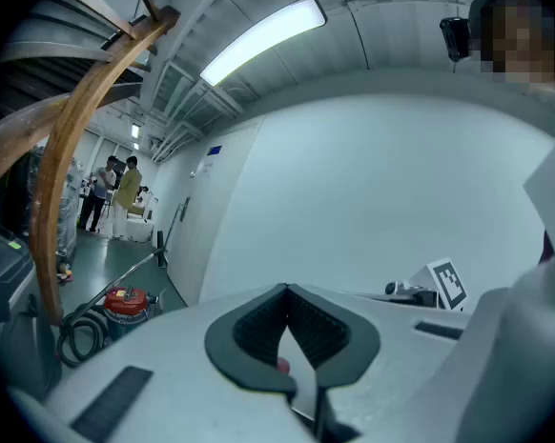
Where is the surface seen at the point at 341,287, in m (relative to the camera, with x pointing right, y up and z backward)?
(0.290, -0.304, -0.589)

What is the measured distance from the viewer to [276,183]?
0.952 m

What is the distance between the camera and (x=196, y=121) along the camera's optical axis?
2.084 metres

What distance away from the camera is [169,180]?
3013 millimetres

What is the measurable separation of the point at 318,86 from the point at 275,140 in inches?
26.83

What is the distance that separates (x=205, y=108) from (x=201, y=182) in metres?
1.394

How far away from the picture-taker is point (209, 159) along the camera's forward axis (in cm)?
166.7

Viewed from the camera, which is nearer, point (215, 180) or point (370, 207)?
point (370, 207)

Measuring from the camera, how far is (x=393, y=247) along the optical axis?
503mm

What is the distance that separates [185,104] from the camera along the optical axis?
1758 mm

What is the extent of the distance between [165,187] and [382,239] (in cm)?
426.8

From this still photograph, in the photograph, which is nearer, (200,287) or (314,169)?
(314,169)

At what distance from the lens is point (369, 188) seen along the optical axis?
0.608 metres

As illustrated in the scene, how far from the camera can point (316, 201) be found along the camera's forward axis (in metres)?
0.757

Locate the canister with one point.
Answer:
(126, 302)

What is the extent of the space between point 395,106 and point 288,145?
0.771 m

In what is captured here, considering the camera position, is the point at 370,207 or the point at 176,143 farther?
the point at 176,143

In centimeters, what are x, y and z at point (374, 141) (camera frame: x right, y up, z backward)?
(52.5, 44.0, -62.5)
